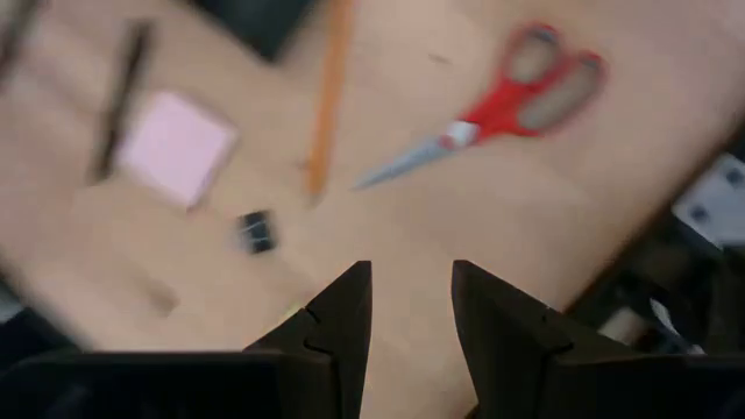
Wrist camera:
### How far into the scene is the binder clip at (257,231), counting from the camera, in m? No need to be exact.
0.31 m.

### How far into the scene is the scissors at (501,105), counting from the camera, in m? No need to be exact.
0.28 m.

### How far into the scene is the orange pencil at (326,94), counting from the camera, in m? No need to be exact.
0.30 m.

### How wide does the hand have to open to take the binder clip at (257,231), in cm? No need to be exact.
3 cm.

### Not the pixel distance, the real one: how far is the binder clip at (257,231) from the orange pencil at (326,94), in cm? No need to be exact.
12 cm.

